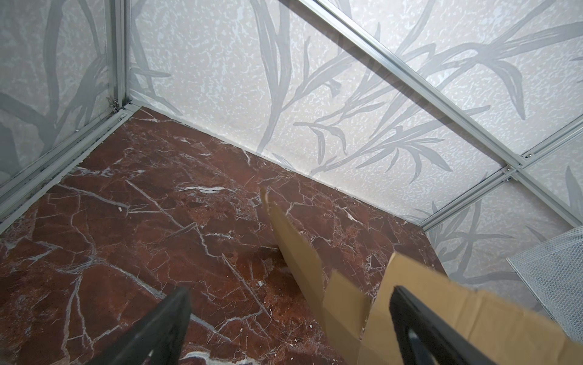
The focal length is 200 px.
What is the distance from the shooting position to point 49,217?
1.001 ft

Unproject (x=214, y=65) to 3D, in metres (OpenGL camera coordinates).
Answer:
(-0.193, 0.273, -0.518)

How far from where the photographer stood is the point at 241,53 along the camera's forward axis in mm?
503

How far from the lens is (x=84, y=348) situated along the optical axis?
9.67 inches

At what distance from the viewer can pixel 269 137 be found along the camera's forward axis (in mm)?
651

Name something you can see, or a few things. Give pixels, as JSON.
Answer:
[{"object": "paper box", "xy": [442, 303]}]

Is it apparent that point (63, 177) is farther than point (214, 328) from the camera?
Yes

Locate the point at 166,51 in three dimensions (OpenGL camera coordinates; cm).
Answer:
(-29.9, 29.3, -49.5)

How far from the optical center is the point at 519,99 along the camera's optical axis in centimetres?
58.8

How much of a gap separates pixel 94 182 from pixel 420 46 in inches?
29.47

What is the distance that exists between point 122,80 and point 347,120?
0.60 metres

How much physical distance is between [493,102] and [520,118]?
0.414 ft

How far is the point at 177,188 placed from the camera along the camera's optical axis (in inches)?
17.26

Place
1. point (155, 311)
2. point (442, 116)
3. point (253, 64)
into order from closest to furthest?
point (155, 311), point (253, 64), point (442, 116)

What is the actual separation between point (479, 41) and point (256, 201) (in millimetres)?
657

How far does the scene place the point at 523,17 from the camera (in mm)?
467

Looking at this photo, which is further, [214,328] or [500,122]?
[500,122]

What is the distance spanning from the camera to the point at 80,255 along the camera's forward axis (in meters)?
0.29
